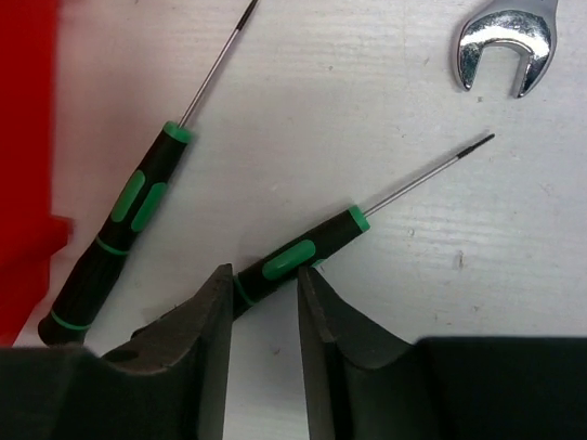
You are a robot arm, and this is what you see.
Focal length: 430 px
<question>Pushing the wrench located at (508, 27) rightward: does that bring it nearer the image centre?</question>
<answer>No.</answer>
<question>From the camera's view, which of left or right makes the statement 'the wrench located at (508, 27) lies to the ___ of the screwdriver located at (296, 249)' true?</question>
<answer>Right.</answer>
